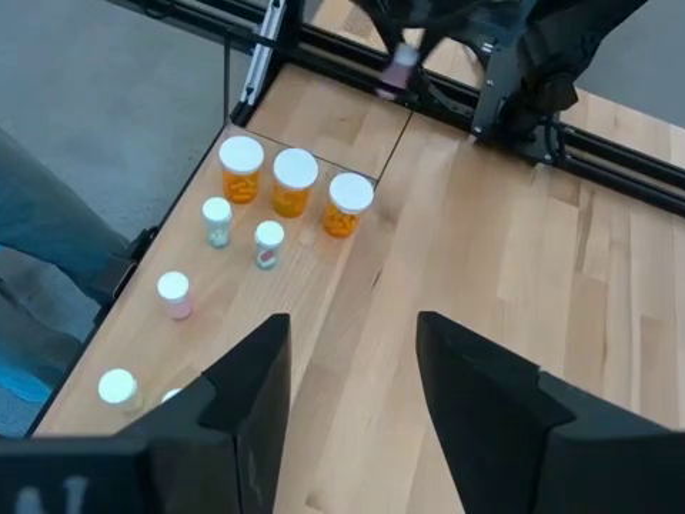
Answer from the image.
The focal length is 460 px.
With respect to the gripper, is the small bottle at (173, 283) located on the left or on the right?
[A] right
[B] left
B
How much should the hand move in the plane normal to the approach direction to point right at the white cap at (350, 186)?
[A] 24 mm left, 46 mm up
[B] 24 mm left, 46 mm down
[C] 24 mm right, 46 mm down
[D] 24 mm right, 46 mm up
C
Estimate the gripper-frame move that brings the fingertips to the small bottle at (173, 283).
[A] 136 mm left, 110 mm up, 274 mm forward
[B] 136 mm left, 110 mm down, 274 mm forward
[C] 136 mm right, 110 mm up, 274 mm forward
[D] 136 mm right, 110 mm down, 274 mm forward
B
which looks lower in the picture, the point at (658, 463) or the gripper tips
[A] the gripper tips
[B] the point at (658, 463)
B
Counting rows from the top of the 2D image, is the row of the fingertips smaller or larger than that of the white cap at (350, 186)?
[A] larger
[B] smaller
A
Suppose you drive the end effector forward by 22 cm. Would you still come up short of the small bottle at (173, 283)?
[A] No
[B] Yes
B
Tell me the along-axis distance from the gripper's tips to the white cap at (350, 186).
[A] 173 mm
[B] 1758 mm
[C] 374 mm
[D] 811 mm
C
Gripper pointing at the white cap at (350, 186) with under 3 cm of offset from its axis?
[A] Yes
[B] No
B
